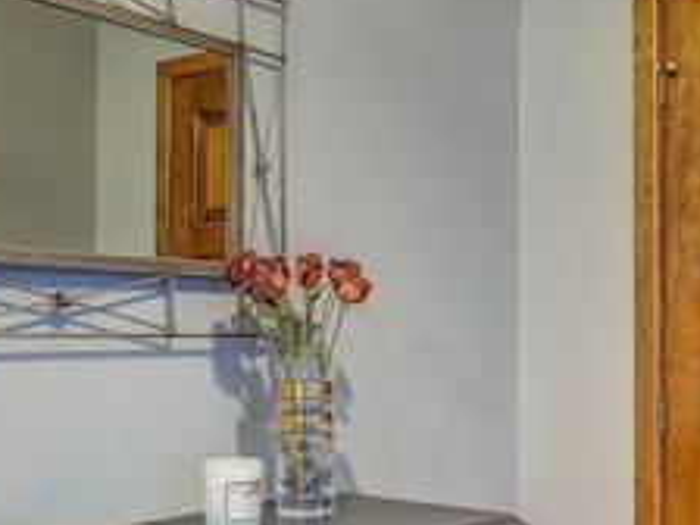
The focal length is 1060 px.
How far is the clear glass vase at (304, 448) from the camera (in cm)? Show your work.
Edges: (304, 360), (304, 518)
Actual size ≈ 26.3 cm
Size in pixels = 518 − 360 = 158 px
Depth = focal length × actual size ÷ size in pixels = 1060 × 26.3 ÷ 158 = 176.4 cm
